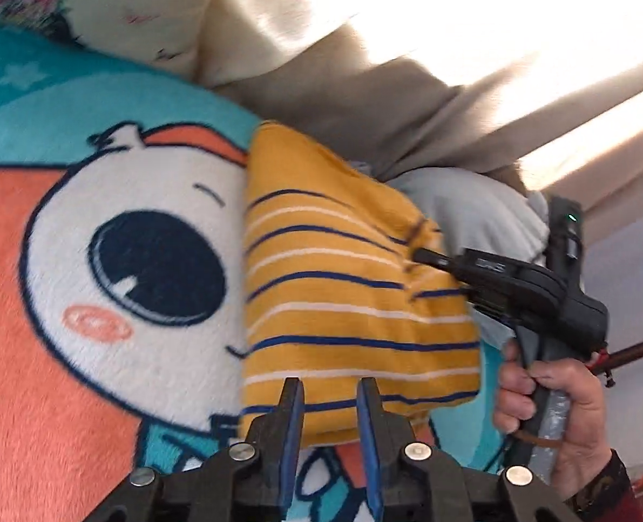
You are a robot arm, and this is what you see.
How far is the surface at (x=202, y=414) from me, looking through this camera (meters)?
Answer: 0.199 meters
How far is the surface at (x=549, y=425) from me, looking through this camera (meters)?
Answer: 0.172 meters
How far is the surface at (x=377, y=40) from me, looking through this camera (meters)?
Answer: 0.304 meters
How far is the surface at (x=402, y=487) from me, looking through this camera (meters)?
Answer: 0.063 meters
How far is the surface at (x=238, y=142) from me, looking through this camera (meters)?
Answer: 0.336 meters
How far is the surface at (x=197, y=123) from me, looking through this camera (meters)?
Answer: 0.311 meters
